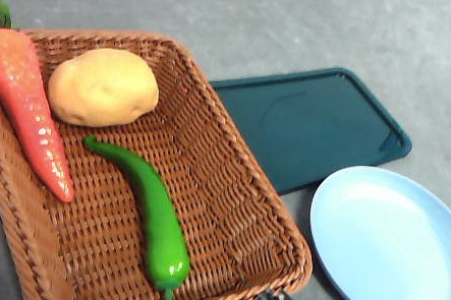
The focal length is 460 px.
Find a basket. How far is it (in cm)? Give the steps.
Position in the image: (236, 223)
Edge pixels: (1, 216), (233, 122)
Apparent size = sqrt((233 - 1)^2 + (216 - 122)^2) = 250 px
Actual size: about 20.1 cm
Depth = focal length * actual size / apparent size = 460 * 20.1 / 250 = 37.0 cm
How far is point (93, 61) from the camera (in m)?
0.381
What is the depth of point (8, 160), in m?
0.321
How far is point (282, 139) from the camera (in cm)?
52.0
